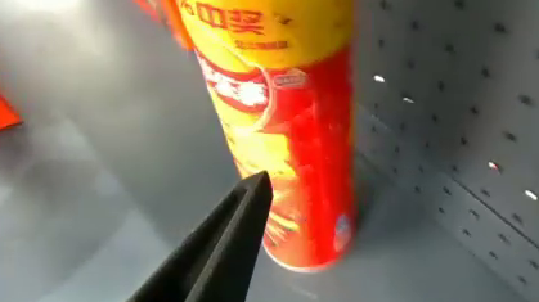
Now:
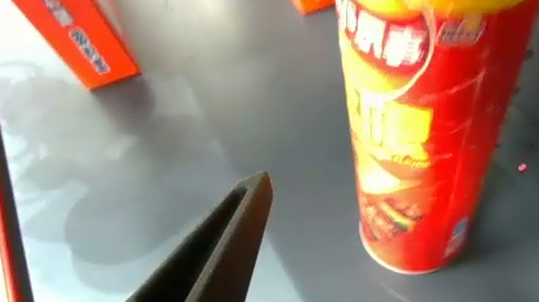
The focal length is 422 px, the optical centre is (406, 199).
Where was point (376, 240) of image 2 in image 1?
[274, 246]
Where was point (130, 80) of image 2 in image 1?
[11, 129]
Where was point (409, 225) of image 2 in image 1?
[296, 228]
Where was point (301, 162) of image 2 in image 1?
[201, 188]
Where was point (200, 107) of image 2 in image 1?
[91, 148]
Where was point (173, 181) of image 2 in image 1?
[72, 222]
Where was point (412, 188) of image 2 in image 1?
[290, 195]
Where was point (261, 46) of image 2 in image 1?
[148, 85]
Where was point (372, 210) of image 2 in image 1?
hidden
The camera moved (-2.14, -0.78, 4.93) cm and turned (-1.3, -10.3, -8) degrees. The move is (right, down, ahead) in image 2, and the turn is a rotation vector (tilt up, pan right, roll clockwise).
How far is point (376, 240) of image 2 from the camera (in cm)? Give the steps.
In image 1: (274, 246)
Lens distortion: small
Without the rotation = (274, 246) rotated by (1.3, 10.3, 8) degrees = (349, 222)
Parallax in x = 349 − 376 = -27 px
Pixels from centre = 349 − 406 = -57 px
Depth = (focal length × move right − pixels from centre × move ahead) ÷ parallax = (422 × (-2.14) − (-57) × 4.93) ÷ (-27) = (-903.08 − (-281.01)) ÷ (-27) = -622.07 ÷ (-27) = 23.0 cm
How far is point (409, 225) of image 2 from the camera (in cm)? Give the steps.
In image 1: (296, 228)
Lens distortion: small
Without the rotation = (296, 228) rotated by (1.3, 10.3, 8) degrees = (372, 208)
Parallax in x = 372 − 409 = -37 px
Pixels from centre = 372 − 406 = -34 px
Depth = (focal length × move right − pixels from centre × move ahead) ÷ parallax = (422 × (-2.14) − (-34) × 4.93) ÷ (-37) = (-903.08 − (-167.62)) ÷ (-37) = -735.46 ÷ (-37) = 19.9 cm
